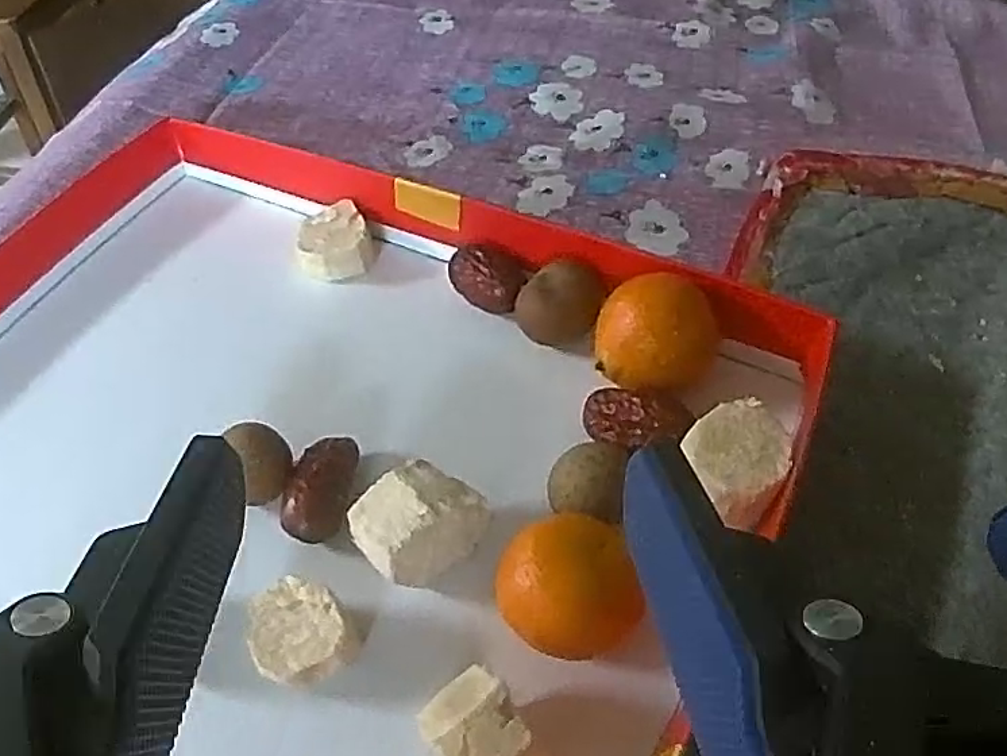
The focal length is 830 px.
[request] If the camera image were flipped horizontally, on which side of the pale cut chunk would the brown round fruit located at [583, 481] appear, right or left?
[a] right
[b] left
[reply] [b] left
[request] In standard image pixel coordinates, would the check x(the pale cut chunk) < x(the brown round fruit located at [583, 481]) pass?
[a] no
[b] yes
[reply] [b] yes
